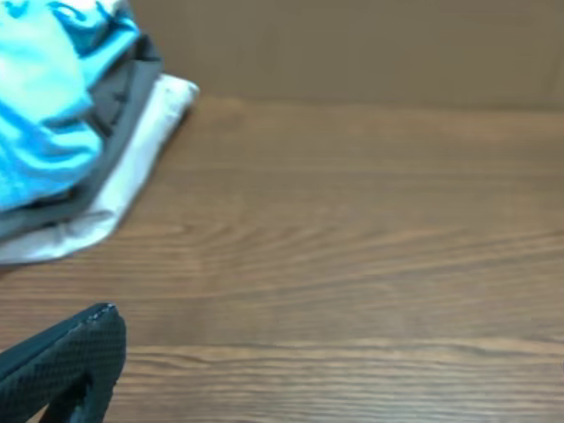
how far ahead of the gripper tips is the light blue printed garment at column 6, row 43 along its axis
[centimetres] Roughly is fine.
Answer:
25
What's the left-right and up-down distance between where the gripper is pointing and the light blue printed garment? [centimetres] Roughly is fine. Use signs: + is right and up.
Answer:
-24, 1
